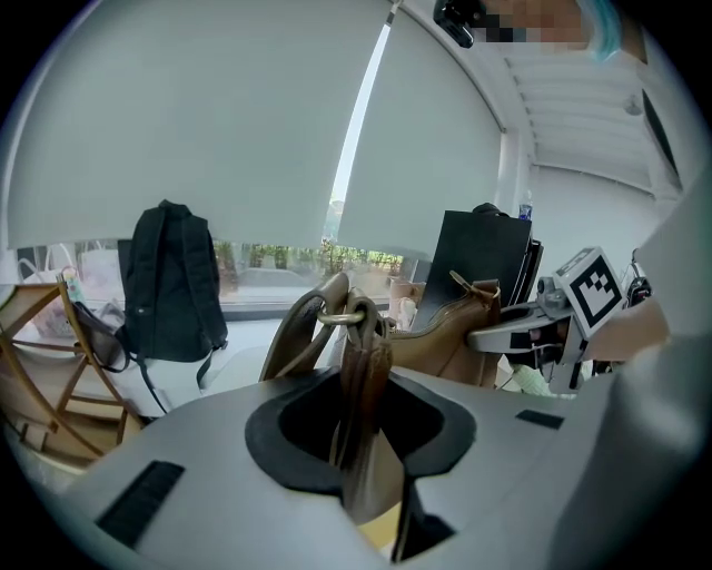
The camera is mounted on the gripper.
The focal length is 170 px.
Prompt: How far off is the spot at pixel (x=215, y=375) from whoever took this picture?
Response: 38.0 cm

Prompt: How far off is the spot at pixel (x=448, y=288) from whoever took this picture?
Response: 65.8 cm

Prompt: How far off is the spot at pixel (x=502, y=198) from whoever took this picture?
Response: 142.9 cm

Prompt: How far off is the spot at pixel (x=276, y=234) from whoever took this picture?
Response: 61.5 cm

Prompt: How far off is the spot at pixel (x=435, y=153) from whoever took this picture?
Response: 81.5 cm

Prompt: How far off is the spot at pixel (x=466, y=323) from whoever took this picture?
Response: 17.1 cm

